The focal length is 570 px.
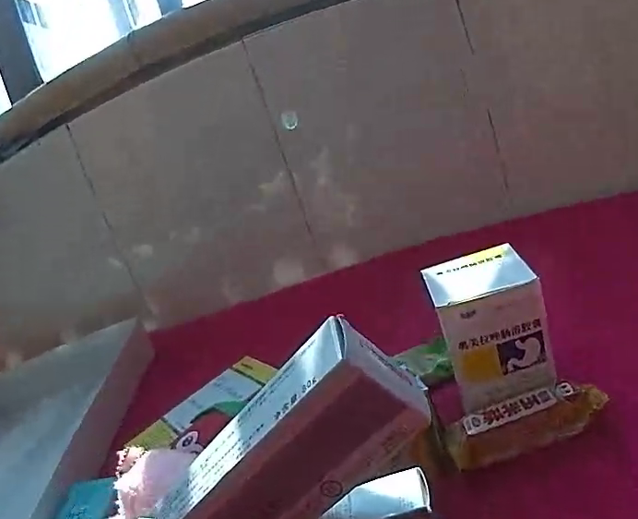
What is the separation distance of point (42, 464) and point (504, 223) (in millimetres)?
492

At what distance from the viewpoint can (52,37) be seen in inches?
25.37

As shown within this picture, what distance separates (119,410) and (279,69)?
0.34m

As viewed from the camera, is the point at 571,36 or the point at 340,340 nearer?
the point at 340,340

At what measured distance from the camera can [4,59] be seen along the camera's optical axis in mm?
644

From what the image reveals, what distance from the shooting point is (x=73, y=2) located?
0.63 metres

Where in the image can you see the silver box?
(292, 472)

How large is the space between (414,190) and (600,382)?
1.006ft

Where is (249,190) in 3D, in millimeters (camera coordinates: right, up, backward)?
(-69, 69, -560)

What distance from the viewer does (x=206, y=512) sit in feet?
0.60

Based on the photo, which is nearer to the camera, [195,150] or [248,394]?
[248,394]

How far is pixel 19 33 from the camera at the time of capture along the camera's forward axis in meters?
0.62

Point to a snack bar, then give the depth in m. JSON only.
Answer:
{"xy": [527, 420], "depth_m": 0.251}

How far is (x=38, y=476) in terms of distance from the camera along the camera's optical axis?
1.387 feet

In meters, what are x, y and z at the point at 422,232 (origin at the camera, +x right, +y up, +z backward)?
(0.102, 0.028, -0.563)

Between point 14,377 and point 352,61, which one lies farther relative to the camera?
point 14,377

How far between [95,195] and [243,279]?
0.607 feet

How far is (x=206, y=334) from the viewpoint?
22.01 inches

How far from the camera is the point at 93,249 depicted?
0.59 meters
